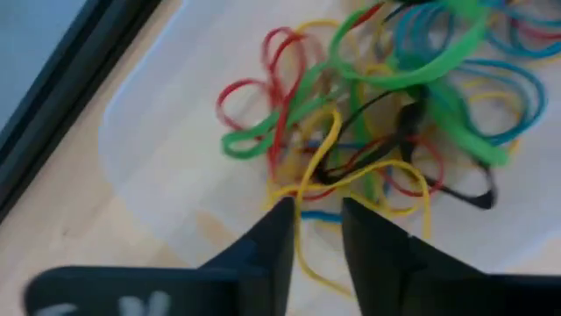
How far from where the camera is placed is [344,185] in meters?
0.152

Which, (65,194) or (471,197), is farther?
(65,194)

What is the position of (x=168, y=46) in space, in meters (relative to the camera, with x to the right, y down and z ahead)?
(-0.068, -0.069, 0.168)

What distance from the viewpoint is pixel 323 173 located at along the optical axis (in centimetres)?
14.7

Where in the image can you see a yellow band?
[306,175]

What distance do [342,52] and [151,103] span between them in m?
0.118

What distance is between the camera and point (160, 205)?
0.602ft

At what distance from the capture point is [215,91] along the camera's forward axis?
167 millimetres

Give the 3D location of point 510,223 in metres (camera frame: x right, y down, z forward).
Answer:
(0.121, 0.033, 0.149)

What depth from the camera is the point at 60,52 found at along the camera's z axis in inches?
6.80

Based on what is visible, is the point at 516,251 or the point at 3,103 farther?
the point at 3,103

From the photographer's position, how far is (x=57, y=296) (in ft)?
0.121

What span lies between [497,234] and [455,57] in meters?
0.107

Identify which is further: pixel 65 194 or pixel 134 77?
pixel 65 194

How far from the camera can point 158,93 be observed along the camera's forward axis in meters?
0.174

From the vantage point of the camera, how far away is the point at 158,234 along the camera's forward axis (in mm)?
187

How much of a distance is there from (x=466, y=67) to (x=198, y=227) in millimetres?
175

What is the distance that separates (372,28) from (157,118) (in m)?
0.135
